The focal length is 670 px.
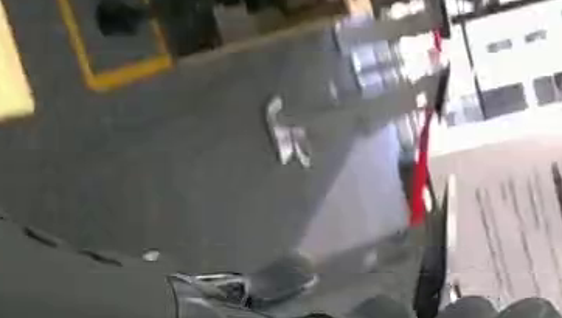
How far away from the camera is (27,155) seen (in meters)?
1.983

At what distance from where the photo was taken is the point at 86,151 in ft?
7.320

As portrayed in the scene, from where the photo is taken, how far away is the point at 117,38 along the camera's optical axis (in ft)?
8.471

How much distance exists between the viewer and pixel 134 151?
8.180 feet

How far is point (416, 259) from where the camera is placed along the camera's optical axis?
1270mm

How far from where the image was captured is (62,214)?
2051 mm

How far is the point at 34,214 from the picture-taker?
1947 mm

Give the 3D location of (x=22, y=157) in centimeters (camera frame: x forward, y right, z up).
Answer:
(196.7, -69.3, 0.8)

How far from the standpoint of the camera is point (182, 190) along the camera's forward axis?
273.3 centimetres

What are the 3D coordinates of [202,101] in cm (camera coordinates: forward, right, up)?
(311.1, -33.9, 26.2)

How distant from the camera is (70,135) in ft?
7.182
